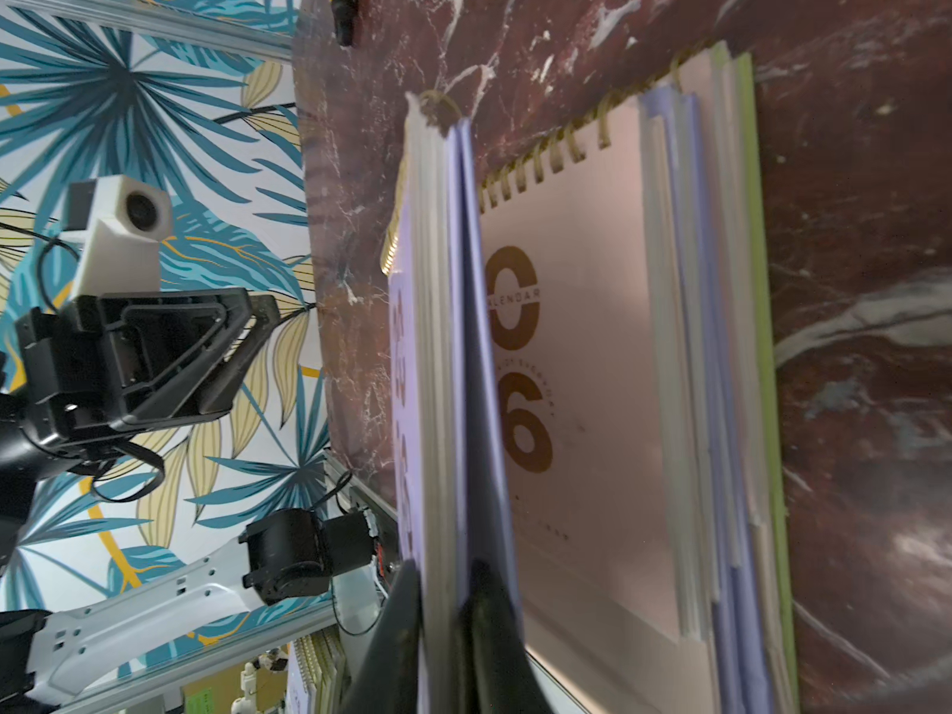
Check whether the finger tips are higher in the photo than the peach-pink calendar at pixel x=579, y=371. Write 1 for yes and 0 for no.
0.
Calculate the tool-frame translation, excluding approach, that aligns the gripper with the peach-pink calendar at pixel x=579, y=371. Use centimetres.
It's 4.2 cm to the right and 2.6 cm up.
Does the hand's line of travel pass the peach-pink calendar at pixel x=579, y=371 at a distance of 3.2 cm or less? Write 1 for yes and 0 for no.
0
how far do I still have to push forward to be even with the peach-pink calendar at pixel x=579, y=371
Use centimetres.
Still 4.8 cm.
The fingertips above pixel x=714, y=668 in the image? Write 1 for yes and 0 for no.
1.
